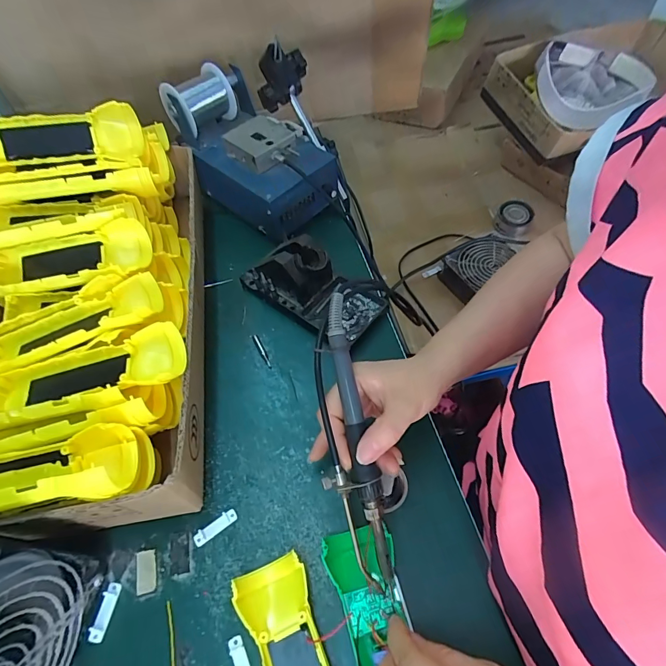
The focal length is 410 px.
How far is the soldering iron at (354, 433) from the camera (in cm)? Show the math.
Opposite edges: (331, 295), (391, 593)
Actual size across the line of sight ~ 21.8 cm
Apparent size = sqrt((391 - 331)**2 + (593 - 295)**2) = 304 px
Depth = focal length * actual size / apparent size = 410 * 21.8 / 304 = 29.4 cm
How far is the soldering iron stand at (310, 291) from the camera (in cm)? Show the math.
Opposite edges: (265, 256), (363, 335)
Actual size across the line of sight ~ 13.3 cm
Apparent size = sqrt((363 - 265)**2 + (335 - 256)**2) = 126 px
Depth = focal length * actual size / apparent size = 410 * 13.3 / 126 = 43.3 cm
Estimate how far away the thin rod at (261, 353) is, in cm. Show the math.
Opposite edges: (253, 334), (271, 368)
Actual size across the line of sight ~ 4.0 cm
Apparent size = sqrt((271 - 253)**2 + (368 - 334)**2) = 38 px
Depth = focal length * actual size / apparent size = 410 * 4.0 / 38 = 43.2 cm
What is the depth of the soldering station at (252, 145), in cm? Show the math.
Opposite edges: (204, 62), (288, 238)
Actual size across the line of sight ~ 24.4 cm
Apparent size = sqrt((288 - 204)**2 + (238 - 62)**2) = 195 px
Depth = focal length * actual size / apparent size = 410 * 24.4 / 195 = 51.3 cm
